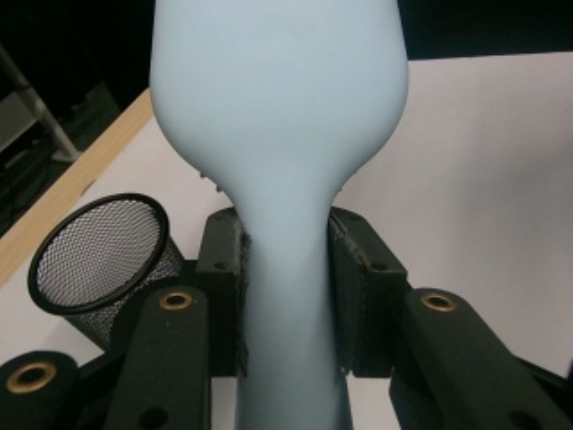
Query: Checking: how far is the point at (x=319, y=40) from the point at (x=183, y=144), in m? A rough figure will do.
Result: ~0.04m
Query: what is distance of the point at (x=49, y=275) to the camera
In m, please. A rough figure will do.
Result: Roughly 0.23m.
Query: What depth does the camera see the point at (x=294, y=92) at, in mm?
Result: I'd estimate 88mm.
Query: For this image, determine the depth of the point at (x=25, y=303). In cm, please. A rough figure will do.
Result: 33cm.
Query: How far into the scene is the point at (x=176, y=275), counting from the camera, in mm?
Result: About 237mm from the camera.
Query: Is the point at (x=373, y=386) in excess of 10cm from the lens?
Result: yes
